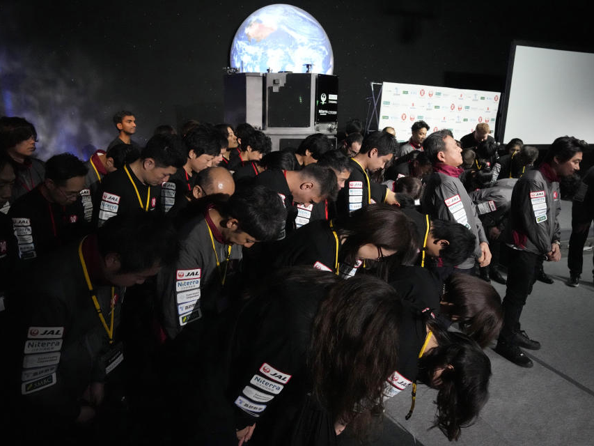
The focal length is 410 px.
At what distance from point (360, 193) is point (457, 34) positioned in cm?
677

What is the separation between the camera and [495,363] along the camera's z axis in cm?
285

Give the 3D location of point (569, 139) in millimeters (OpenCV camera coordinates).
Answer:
(1853, -571, 2718)

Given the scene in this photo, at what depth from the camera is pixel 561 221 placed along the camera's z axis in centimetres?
611

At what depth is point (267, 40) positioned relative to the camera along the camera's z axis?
19.1 feet

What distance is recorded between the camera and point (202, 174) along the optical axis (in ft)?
7.46

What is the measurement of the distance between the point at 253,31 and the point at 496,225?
421cm

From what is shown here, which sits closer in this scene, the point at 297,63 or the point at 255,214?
the point at 255,214

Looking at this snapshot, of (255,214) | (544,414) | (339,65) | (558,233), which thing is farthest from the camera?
(339,65)

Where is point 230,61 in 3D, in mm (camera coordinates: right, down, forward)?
(-978, -2392, 6099)

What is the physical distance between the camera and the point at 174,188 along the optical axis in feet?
9.93

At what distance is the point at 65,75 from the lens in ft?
16.8

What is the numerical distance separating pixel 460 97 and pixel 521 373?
19.9 feet

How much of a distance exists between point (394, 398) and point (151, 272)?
1760 millimetres

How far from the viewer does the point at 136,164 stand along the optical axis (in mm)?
2547

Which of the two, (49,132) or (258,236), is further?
(49,132)

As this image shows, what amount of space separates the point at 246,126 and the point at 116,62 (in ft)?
8.37

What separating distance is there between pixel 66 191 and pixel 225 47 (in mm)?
4480

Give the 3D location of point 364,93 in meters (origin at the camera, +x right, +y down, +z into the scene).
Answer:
(1.22, -2.34, 7.31)

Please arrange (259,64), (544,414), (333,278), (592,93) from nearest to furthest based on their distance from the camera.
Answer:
(333,278) < (544,414) < (259,64) < (592,93)

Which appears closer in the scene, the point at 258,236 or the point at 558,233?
the point at 258,236

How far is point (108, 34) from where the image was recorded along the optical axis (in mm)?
5279

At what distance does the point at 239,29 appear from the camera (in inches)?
235
